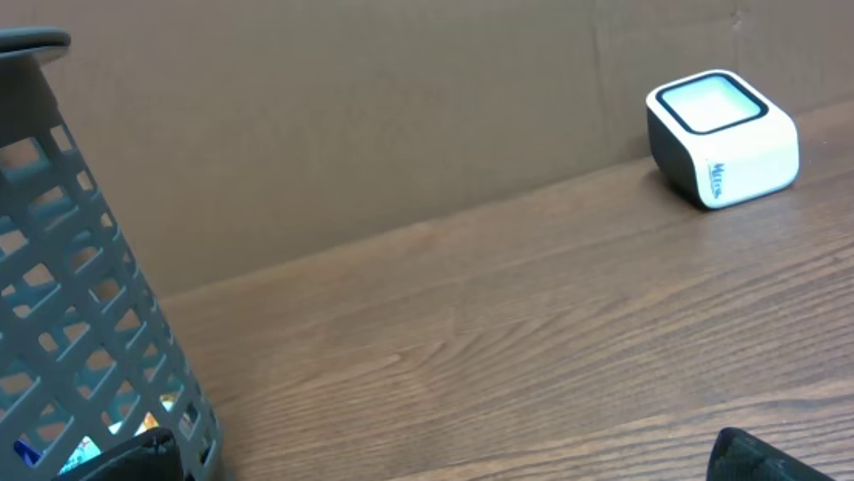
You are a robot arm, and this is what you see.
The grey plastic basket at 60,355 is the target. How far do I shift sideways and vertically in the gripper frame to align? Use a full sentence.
The sideways and vertical offset from the gripper's axis to the grey plastic basket at 60,355 is 15.8 cm left and 4.9 cm down.
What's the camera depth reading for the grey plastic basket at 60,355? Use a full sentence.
In camera coordinates, the grey plastic basket at 60,355 has a depth of 21.0 cm.
